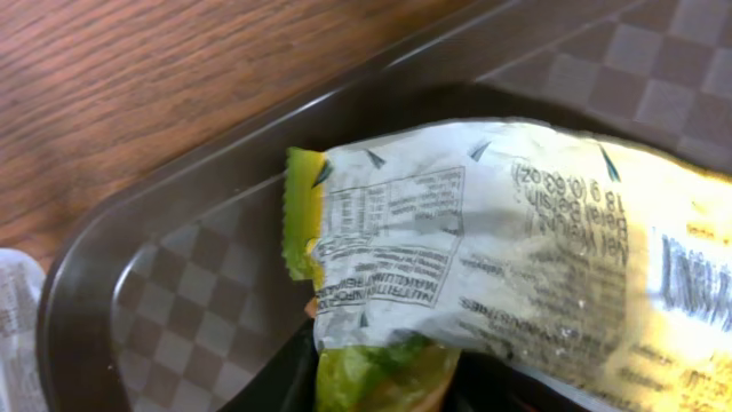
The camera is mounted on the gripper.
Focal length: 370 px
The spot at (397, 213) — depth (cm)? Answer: about 8.2 cm
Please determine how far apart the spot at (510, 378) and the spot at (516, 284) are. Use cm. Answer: about 1.8 cm
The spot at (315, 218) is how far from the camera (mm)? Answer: about 91 mm
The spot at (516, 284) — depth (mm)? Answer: about 73 mm
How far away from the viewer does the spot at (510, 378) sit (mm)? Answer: about 65 mm
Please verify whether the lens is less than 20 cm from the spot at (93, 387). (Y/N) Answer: Y
